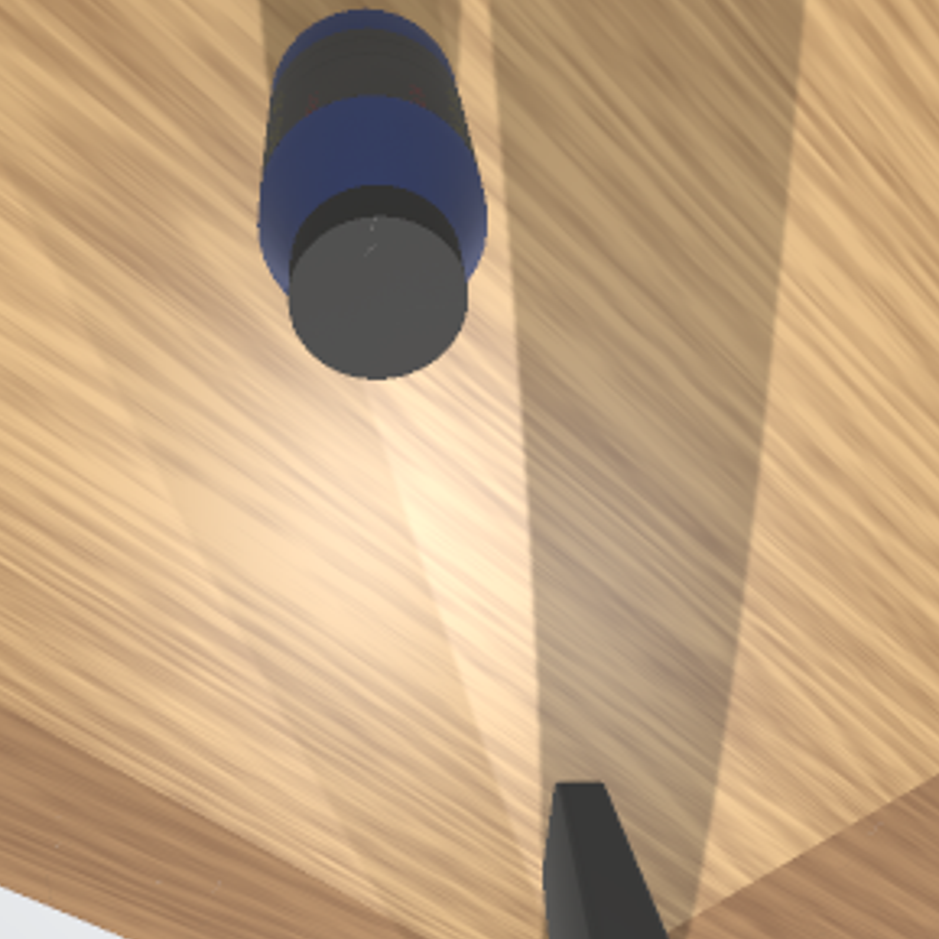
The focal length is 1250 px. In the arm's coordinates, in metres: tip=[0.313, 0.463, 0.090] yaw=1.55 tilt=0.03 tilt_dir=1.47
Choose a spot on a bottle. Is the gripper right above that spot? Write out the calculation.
Bottle: at (372, 196)
Spot straight below the gripper: (271, 247)
Gap right in the image ~ 0.018 m
Gap up in the image ~ 0.016 m
Image right, in the arm's axes = (cos(yaw), sin(yaw)) = (cos(1.55), sin(1.55)) = (0.021, 1.000)
Image up, in the arm's axes = (-sin(yaw), cos(yaw)) = (-1.000, 0.021)
Move = gap right * image right + gap up * image up = 0.018 * (0.021, 1.000) + 0.016 * (-1.000, 0.021) = (-0.016, 0.018) m
New position = tip + move = (0.313, 0.463) + (-0.016, 0.018) = (0.297, 0.481) m
Distance to move = sqrt((-0.016)**2 + 0.018**2) = 0.024 m
Lined up (within 0.02 m)? 0.024 >= 0.02, so no
